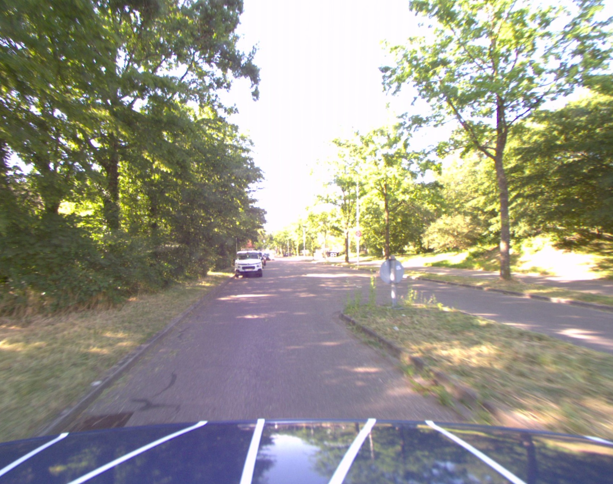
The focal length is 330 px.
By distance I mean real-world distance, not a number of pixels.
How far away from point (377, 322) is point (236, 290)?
9.10 m

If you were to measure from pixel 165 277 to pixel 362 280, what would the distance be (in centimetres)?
1063

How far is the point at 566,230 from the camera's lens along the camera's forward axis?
2138cm

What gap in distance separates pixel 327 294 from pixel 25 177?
9761 mm

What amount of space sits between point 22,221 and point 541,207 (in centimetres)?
1955

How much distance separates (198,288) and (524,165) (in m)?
15.4

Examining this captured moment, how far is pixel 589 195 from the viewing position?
648 inches

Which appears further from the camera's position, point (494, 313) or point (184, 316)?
point (494, 313)

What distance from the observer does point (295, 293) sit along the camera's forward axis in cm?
1292

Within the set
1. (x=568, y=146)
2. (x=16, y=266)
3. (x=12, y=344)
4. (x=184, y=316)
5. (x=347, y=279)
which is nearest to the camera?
(x=12, y=344)

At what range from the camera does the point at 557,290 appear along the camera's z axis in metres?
13.2

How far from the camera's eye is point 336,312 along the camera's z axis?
8.93 meters

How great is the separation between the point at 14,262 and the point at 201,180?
8.84 metres

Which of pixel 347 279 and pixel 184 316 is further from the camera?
pixel 347 279

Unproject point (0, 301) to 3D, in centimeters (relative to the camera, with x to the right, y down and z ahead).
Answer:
(-624, 120, 579)

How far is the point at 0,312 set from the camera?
18.7ft

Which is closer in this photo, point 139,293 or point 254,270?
point 139,293

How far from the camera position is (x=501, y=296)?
42.4 feet

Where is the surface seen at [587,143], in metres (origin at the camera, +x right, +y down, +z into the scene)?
(10.82, -3.83, 14.87)

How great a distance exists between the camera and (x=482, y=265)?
24.0 m

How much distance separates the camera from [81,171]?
6.15m

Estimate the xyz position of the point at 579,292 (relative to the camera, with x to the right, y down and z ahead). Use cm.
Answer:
(950, 186, 1313)

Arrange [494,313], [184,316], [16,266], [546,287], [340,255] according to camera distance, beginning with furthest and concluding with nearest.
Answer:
[340,255], [546,287], [494,313], [184,316], [16,266]
